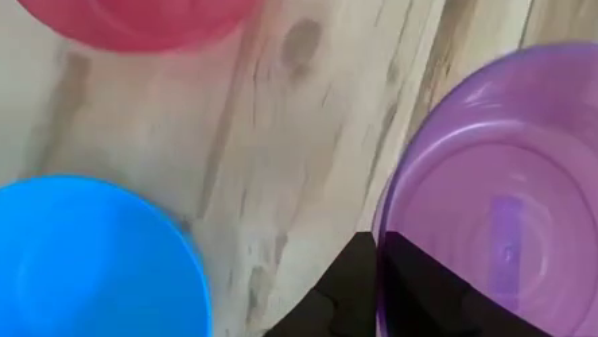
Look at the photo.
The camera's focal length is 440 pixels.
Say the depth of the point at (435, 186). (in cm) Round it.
Looks like 14 centimetres.

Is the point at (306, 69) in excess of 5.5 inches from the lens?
Yep

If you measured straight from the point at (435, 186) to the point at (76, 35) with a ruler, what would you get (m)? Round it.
I'd say 0.17 metres.

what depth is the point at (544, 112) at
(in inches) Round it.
Approximately 5 inches.

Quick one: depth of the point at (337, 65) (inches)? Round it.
Somewhere near 9 inches.

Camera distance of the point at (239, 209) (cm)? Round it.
23 centimetres.

